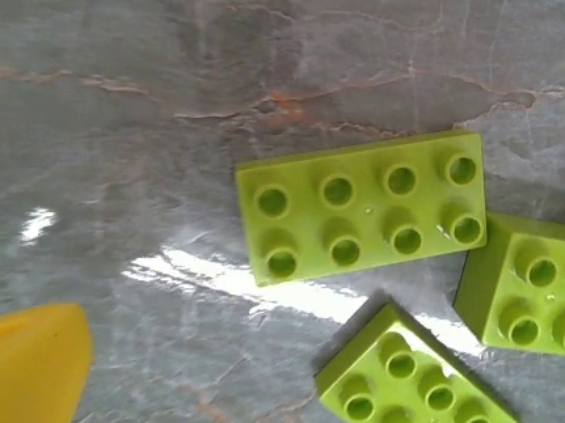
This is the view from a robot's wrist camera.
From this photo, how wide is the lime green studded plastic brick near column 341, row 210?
3.1 centimetres.
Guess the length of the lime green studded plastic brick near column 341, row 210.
6.3 centimetres.
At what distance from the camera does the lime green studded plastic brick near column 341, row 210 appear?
13.1 centimetres.
